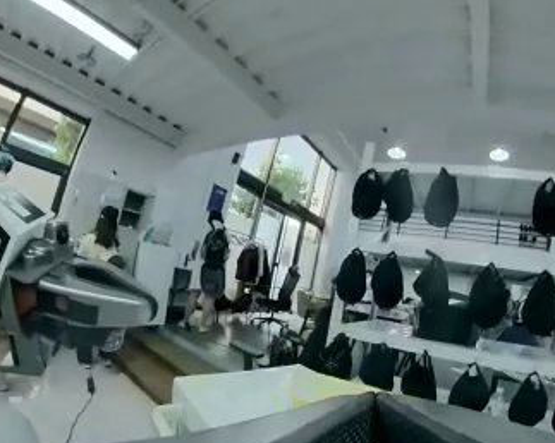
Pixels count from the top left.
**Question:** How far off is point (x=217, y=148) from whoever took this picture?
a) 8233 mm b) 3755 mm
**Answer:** b) 3755 mm

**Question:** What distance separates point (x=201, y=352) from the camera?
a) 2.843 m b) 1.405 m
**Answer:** a) 2.843 m

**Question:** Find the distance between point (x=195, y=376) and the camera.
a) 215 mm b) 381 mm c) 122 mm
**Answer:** b) 381 mm

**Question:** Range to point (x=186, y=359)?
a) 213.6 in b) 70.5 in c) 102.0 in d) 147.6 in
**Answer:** c) 102.0 in

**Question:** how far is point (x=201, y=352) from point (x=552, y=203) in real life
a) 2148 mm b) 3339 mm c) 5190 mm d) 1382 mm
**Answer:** b) 3339 mm

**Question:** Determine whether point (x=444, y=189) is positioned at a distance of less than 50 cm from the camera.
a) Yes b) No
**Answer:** b) No

